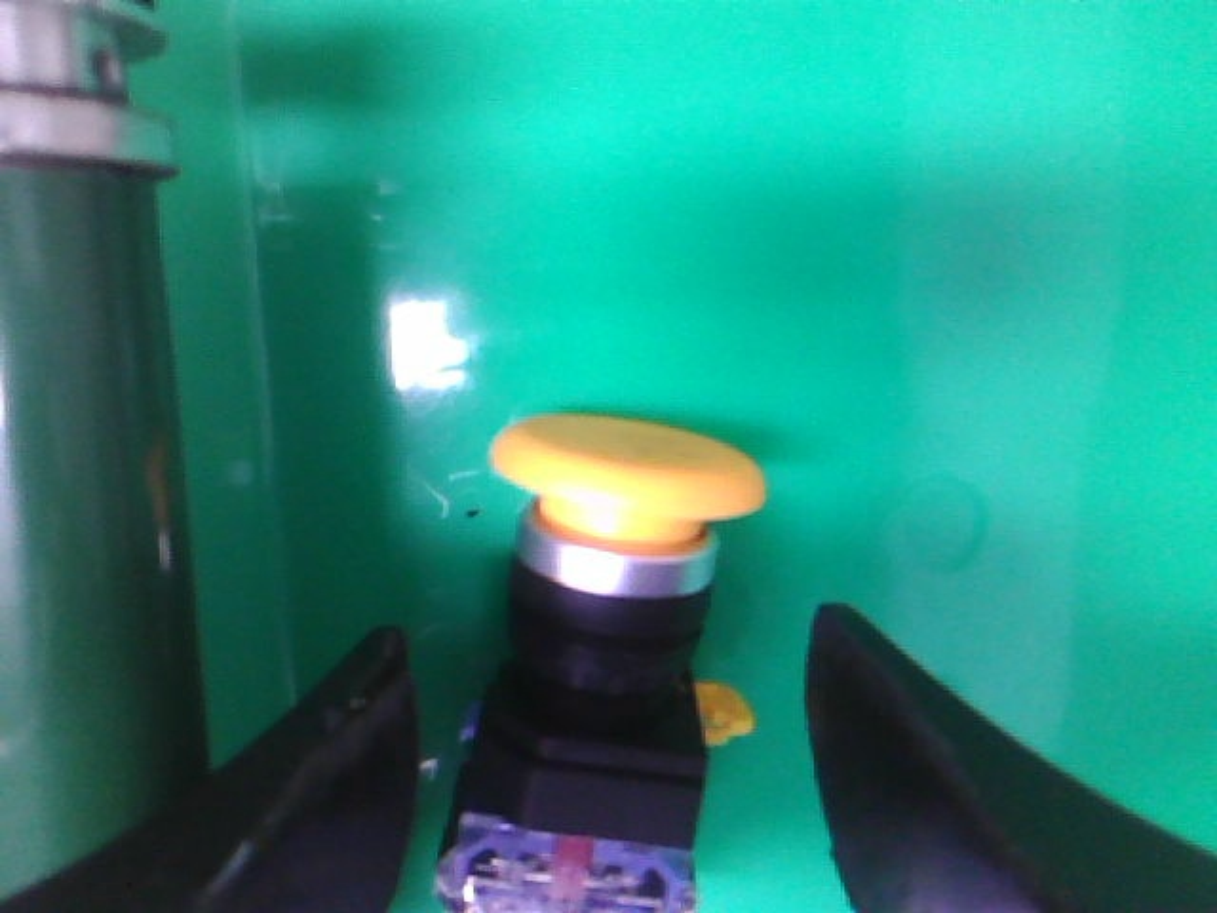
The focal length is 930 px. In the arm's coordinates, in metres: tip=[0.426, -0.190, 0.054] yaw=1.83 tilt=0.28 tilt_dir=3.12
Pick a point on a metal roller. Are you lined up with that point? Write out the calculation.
Metal roller: pixel (77, 478)
Spot straight below the gripper: (621, 673)
Error right in the picture ≈ -0.050 m
Error up in the picture ≈ 0.032 m
Picture right, in the arm's axes = (cos(yaw), sin(yaw)) = (cos(1.83), sin(1.83)) = (-0.256, 0.967)
Picture up, in the arm's axes = (-sin(yaw), cos(yaw)) = (-0.967, -0.256)
Move = error right · picture right + error up · picture up = -0.050 · (-0.256, 0.967) + 0.032 · (-0.967, -0.256) = (-0.018, -0.057) m
Goal = tip + move = (0.426, -0.190) + (-0.018, -0.057) = (0.408, -0.247) m
Distance to move = √((-0.018)² + (-0.057)²) = 0.060 m
Lined up (within 0.02 m)? 0.060 ≥ 0.02, so no
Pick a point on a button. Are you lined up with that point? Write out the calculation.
Button: pixel (628, 474)
Spot straight below the gripper: (621, 673)
Error right in the picture ≈ 0.002 m
Error up in the picture ≈ 0.025 m
Picture right, in the arm's axes = (cos(yaw), sin(yaw)) = (cos(1.83), sin(1.83)) = (-0.256, 0.967)
Picture up, in the arm's axes = (-sin(yaw), cos(yaw)) = (-0.967, -0.256)
Move = error right · picture right + error up · picture up = 0.002 · (-0.256, 0.967) + 0.025 · (-0.967, -0.256) = (-0.025, -0.004) m
Goal = tip + move = (0.426, -0.190) + (-0.025, -0.004) = (0.401, -0.194) m
Distance to move = √((-0.025)² + (-0.004)²) = 0.025 m
Lined up (within 0.02 m)? 0.025 ≥ 0.02, so no
